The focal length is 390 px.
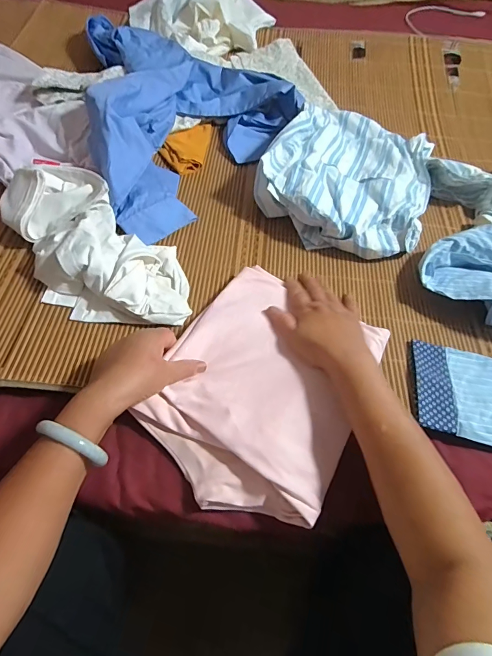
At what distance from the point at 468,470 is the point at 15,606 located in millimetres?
485

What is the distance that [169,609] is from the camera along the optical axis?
55.5cm

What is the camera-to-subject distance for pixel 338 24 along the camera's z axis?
3.416 ft

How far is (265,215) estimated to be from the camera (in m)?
0.647

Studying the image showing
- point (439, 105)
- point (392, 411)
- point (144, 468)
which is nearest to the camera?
point (392, 411)

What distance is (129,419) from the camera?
465 mm

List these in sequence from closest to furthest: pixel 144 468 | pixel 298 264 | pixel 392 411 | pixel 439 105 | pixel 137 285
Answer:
pixel 392 411 < pixel 144 468 < pixel 137 285 < pixel 298 264 < pixel 439 105

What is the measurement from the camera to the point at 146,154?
642 mm

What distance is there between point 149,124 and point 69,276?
1.143ft

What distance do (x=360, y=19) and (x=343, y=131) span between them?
1.949 ft

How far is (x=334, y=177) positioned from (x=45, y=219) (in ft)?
1.464

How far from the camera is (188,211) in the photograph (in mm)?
631

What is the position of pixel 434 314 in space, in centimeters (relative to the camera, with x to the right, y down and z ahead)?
(28.2, -2.1, 58.1)

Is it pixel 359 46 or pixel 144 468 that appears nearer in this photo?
pixel 144 468

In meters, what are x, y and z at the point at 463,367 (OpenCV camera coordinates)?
(0.292, 0.052, 0.524)

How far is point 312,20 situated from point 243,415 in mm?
1128

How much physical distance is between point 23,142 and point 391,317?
680 millimetres

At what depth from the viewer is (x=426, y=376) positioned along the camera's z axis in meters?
0.505

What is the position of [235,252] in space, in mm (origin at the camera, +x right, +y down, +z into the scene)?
(-16, -119, 606)

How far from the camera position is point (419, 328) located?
566 mm

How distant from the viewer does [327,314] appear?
495mm

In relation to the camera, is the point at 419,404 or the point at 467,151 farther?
the point at 467,151

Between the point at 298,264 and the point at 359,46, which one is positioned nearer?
the point at 298,264
